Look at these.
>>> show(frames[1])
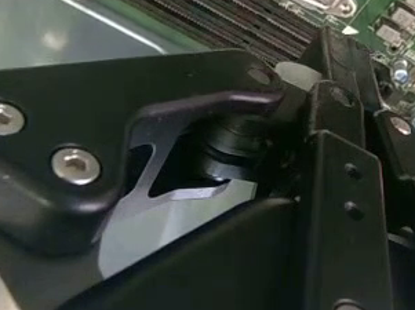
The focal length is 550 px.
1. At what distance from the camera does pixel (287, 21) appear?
24.9 centimetres
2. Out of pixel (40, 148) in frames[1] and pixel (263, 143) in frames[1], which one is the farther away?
pixel (263, 143) in frames[1]
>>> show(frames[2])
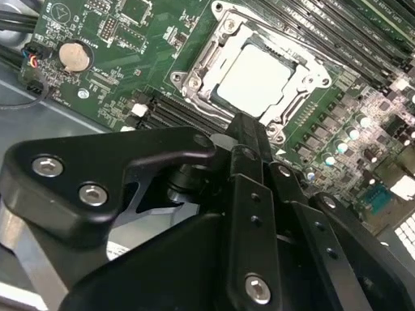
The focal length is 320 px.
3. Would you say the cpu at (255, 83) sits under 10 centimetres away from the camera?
no
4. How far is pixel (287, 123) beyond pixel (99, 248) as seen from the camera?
17.8 centimetres
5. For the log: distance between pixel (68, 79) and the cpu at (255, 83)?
13.6 centimetres
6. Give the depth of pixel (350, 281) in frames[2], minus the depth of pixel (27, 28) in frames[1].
-16.5 centimetres
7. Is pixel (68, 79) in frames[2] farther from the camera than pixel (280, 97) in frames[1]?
yes
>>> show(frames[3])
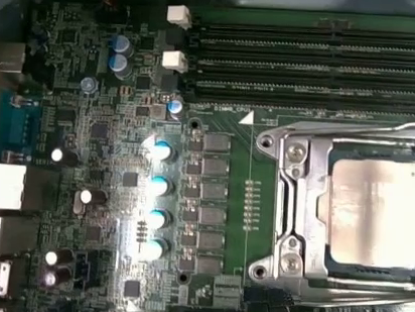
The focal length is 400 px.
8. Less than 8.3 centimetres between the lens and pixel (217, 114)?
no
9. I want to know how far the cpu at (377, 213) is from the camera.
16.1 centimetres
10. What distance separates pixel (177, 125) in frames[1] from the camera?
9.7 centimetres
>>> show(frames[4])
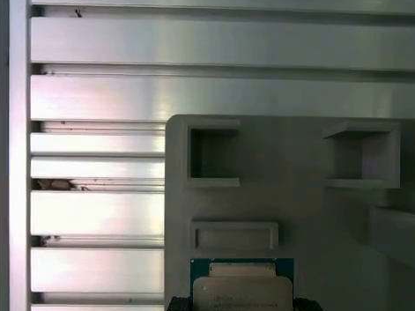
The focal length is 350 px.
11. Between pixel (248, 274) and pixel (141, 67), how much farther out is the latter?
9.7 centimetres
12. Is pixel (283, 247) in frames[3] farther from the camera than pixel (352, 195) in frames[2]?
no
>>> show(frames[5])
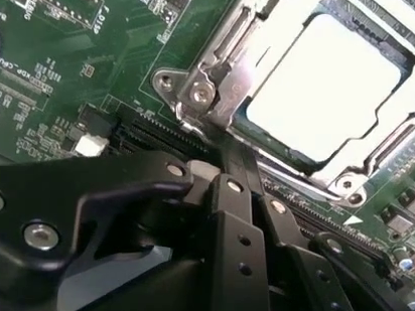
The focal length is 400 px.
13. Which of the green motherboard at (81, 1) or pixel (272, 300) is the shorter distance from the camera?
pixel (272, 300)
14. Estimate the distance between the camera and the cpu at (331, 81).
14.0 centimetres
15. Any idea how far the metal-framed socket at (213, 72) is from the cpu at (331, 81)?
4.1 centimetres
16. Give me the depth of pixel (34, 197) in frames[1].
7.0 centimetres
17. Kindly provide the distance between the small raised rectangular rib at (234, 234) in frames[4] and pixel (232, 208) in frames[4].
1.8 centimetres
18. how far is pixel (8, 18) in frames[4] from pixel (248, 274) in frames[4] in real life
23.5 centimetres
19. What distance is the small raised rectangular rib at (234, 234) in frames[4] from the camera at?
22.4 centimetres
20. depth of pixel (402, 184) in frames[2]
24.7 centimetres
